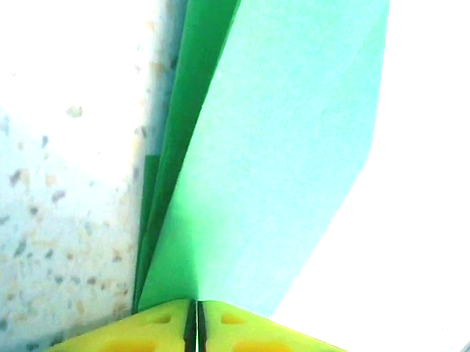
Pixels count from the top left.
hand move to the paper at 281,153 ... 0.024 meters right / 0.036 meters up / 0.026 meters forward.
